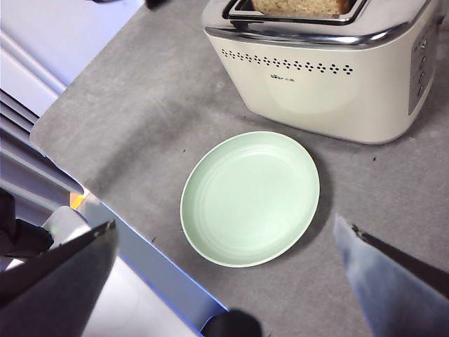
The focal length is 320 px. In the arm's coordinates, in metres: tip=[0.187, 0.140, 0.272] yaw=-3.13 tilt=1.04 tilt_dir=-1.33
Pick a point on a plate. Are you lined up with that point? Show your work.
Plate: at (248, 197)
Going straight down, the gripper lands at: (316, 329)
Offset right in the image: about -0.067 m
Offset up in the image: about 0.168 m
Image right, in the arm's axes = (cos(yaw), sin(yaw)) = (cos(-3.13), sin(-3.13)) = (-1.000, -0.012)
Image up, in the arm's axes = (-sin(yaw), cos(yaw)) = (0.012, -1.000)
Move = offset right * image right + offset up * image up = -0.067 * (-1.000, -0.012) + 0.168 * (0.012, -1.000) = (0.069, -0.167) m
Goal = tip + move = (0.187, 0.140) + (0.069, -0.167) = (0.256, -0.027) m
Distance to move = sqrt(0.069^2 + (-0.167)^2) = 0.181 m
Lined up (within 0.02 m)? 0.181 >= 0.02, so no
